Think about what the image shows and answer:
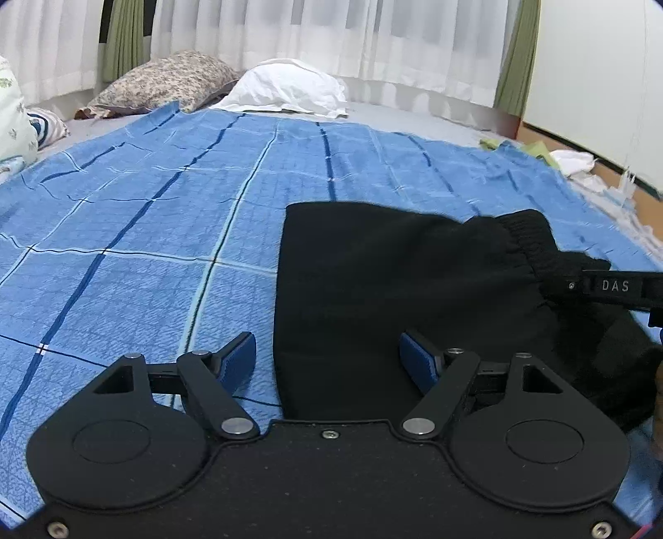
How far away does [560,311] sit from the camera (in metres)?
0.175

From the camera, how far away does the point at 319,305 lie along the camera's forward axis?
175 millimetres

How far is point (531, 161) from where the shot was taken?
658mm

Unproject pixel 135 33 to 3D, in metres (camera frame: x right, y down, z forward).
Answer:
(-1.050, -1.214, 1.064)

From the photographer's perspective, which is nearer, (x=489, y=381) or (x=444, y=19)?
(x=489, y=381)

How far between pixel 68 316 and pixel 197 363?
0.150 metres

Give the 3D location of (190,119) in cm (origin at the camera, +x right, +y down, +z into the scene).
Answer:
(-33.4, -33.4, 62.9)

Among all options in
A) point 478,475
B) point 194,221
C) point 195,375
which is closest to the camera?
point 478,475

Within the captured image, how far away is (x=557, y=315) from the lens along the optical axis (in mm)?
175

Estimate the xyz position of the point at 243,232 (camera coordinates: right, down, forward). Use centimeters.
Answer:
(-7.6, -2.4, 26.3)

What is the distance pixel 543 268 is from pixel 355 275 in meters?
0.151

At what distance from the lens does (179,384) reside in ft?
0.284

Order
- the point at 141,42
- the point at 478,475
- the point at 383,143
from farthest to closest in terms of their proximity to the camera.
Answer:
the point at 141,42
the point at 383,143
the point at 478,475

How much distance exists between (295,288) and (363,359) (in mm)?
62

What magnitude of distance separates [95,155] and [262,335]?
49.4 cm

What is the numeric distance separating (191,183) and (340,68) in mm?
1388

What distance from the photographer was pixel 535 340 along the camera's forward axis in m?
0.162

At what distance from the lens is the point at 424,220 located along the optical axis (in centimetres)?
23.8

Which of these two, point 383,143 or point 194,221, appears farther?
point 383,143

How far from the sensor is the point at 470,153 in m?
0.693

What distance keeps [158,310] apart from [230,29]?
1.670 metres

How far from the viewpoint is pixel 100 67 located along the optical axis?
105.5 centimetres

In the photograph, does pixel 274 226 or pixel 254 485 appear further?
pixel 274 226
